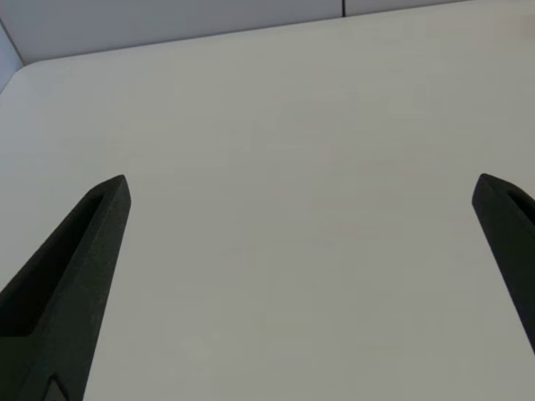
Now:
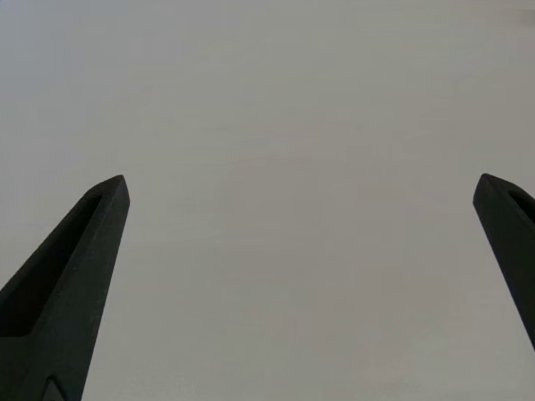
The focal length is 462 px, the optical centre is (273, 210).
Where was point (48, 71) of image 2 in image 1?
[59, 189]
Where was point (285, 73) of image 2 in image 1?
[291, 157]
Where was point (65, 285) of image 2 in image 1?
on the gripper
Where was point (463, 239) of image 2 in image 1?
[487, 372]
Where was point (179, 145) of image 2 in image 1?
[197, 276]
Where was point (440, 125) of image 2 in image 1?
[455, 211]
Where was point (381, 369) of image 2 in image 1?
out of view
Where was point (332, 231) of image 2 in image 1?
[356, 377]
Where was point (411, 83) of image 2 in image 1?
[421, 150]
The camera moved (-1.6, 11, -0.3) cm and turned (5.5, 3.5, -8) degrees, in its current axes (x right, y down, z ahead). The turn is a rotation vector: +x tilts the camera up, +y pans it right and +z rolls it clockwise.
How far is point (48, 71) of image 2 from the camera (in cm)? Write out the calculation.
In image 1: (59, 189)
Lens distortion: small
With the camera's turn undone = (59, 189) rotated by (-5.5, -3.5, 8) degrees = (27, 201)
Disparity in y = 201 - 71 = 130 px
Pixels from centre = 201 - 210 = -9 px
Depth = (focal length · move down - pixels from centre · move ahead) / disparity = (462 · 11 - (-9) · (-0.3)) / 130 = (5082 - 2.7) / 130 = 5079.3 / 130 = 39.1 cm
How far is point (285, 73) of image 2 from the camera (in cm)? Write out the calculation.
In image 1: (291, 157)
Lens distortion: small
With the camera's turn undone = (291, 157) rotated by (-5.5, -3.5, 8) degrees = (267, 203)
Disparity in y = 203 - 73 = 130 px
Pixels from centre = 203 - 210 = -7 px
Depth = (focal length · move down - pixels from centre · move ahead) / disparity = (462 · 11 - (-7) · (-0.3)) / 130 = (5082 - 2.1) / 130 = 5079.9 / 130 = 39.1 cm
